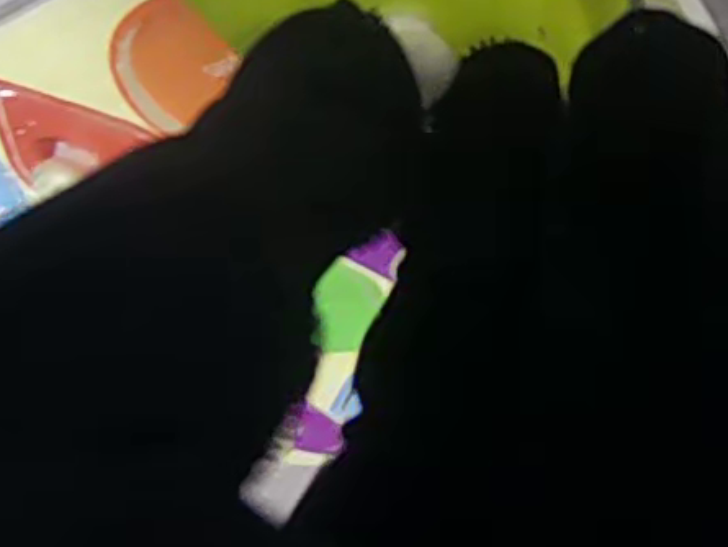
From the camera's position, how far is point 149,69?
169mm

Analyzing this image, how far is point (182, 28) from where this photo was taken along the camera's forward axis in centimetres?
15.7

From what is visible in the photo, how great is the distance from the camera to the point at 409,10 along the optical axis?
133 mm

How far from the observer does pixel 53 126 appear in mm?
198

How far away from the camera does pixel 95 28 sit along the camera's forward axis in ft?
0.545

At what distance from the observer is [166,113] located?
0.587ft

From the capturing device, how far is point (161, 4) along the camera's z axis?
0.154 meters

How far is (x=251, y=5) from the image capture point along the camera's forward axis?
146mm
